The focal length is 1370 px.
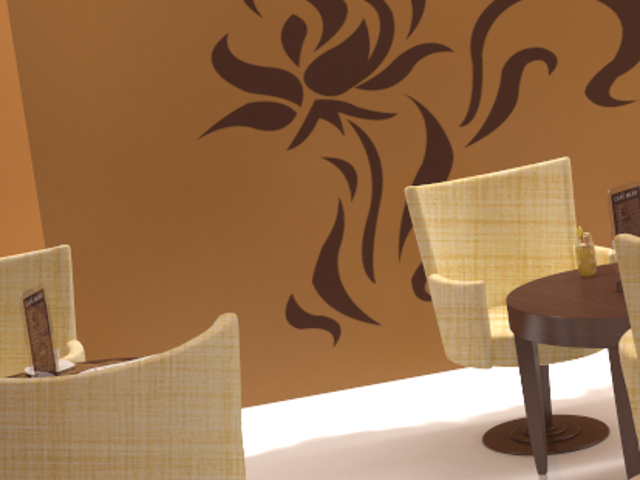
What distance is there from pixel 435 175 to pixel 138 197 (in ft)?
4.24

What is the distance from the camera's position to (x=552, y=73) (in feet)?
19.9

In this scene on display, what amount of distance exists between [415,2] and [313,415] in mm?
1845

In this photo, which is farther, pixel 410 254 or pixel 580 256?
pixel 410 254

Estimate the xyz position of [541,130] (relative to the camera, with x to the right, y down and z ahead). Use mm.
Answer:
(967, -480, 6081)

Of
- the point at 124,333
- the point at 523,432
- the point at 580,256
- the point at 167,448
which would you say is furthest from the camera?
the point at 124,333

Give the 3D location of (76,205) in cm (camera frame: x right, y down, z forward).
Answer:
(-102, -14, 568)

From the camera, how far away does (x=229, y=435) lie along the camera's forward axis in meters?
3.27

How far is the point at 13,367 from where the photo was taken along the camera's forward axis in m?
5.08

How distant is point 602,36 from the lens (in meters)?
6.09

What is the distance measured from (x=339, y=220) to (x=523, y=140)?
89cm

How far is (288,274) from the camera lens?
5.91m

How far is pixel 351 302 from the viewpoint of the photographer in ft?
19.6

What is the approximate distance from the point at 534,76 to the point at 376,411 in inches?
63.2

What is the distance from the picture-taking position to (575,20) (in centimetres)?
605

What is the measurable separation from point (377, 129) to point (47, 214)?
4.79 feet

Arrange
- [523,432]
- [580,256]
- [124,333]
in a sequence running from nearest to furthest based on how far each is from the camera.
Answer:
[580,256] < [523,432] < [124,333]

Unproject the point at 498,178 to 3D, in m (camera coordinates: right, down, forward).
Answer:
(0.71, -0.25, 5.59)

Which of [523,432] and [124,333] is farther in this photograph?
[124,333]

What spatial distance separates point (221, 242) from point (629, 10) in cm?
207

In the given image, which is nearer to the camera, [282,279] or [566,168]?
[566,168]

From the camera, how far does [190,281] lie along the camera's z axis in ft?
19.1

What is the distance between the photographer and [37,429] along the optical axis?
3012 mm
